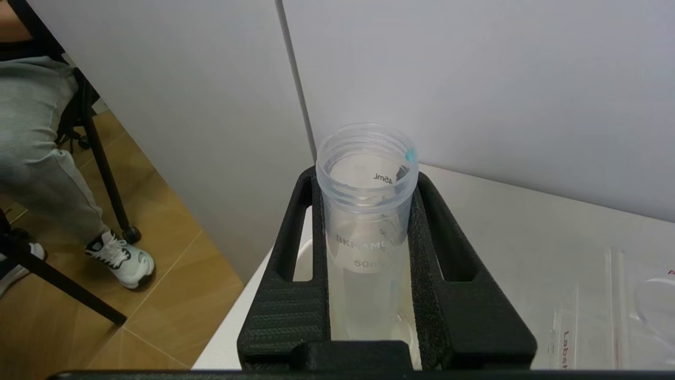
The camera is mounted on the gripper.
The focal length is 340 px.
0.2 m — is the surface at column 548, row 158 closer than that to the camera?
no
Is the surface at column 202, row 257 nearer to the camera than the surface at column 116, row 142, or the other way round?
the surface at column 202, row 257
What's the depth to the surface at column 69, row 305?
1.26 m
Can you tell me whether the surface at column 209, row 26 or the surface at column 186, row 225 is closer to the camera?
the surface at column 209, row 26
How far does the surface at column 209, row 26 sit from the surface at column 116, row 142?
1.85 m
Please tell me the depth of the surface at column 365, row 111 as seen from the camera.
0.32 m
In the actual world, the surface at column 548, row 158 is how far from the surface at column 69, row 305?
1.60 m
